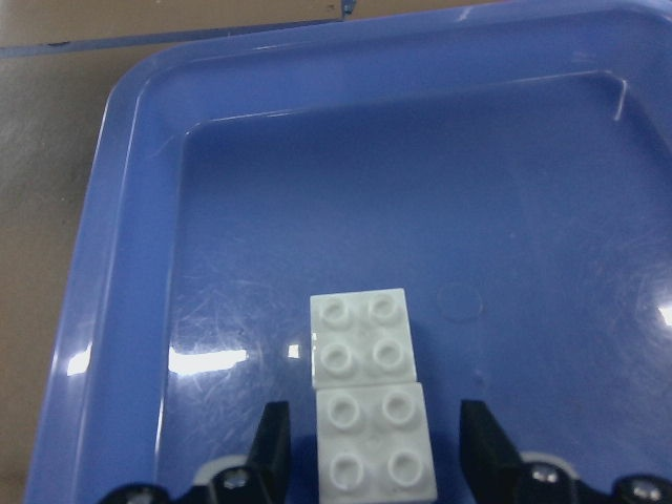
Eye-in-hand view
Prompt: how far away is the surface at [125, 195] from the camera in this shot
Report lengths in centimeters.
Response: 18.6 cm

Prompt: Give me the depth of the surface at [466, 397]. Report lengths in centimeters.
Response: 16.3 cm

Prompt: The surface at [442, 279]: more than 37 cm from the lens or not? Return a boolean.
Response: False

Prompt: Give me the depth of the surface at [277, 345]. Report lengths in centimeters.
Response: 17.7 cm

Prompt: Find the distance between the surface at [584, 59] and the camera. Report lengths in centimeters.
Response: 24.0 cm

Prompt: how far the surface at [584, 59] from the surface at [442, 279]
Report lengths in centimeters.
Response: 14.3 cm

Prompt: How distant is the surface at [277, 345] from the surface at [66, 436]? Report lengths in centimeters.
Response: 7.0 cm

